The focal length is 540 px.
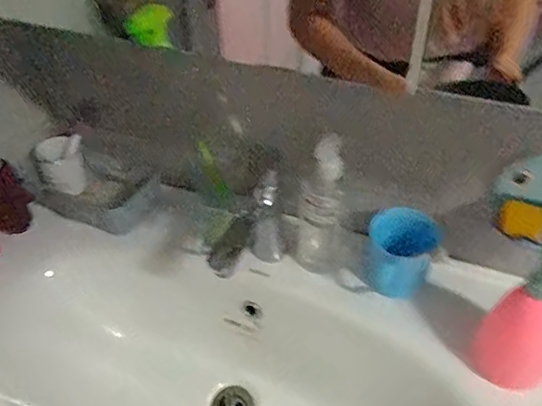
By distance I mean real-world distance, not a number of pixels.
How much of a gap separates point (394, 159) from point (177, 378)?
0.454 metres

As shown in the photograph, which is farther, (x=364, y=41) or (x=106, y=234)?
(x=364, y=41)

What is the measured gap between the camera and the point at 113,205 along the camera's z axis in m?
0.785

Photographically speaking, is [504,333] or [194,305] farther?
[194,305]

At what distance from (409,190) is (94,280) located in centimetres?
46.6

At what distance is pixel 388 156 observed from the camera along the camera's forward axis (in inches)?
26.73

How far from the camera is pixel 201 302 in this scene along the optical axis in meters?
0.795

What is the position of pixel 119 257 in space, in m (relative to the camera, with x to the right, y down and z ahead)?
(-0.223, 0.081, 0.795)

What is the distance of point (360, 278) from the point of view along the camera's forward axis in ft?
2.349

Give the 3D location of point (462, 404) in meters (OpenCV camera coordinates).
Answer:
(0.221, 0.234, 0.625)

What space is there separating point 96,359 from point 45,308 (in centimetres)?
10.9

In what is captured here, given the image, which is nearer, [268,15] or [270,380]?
[270,380]

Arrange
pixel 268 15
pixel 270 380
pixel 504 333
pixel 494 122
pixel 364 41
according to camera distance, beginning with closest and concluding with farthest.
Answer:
pixel 504 333, pixel 494 122, pixel 270 380, pixel 364 41, pixel 268 15

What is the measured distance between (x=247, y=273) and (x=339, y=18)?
48.8cm

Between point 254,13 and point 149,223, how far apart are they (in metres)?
0.828

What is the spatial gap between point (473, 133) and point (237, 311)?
0.401 m

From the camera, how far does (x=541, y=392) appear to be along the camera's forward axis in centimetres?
59.0

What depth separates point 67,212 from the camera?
2.549 ft

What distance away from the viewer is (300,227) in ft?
2.408

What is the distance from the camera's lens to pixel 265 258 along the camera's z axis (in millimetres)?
739

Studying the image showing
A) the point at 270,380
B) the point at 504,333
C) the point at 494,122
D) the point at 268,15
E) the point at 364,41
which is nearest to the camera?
the point at 504,333

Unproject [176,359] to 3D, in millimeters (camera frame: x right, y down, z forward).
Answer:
(-143, 236, 813)

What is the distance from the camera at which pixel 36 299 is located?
77.0 cm
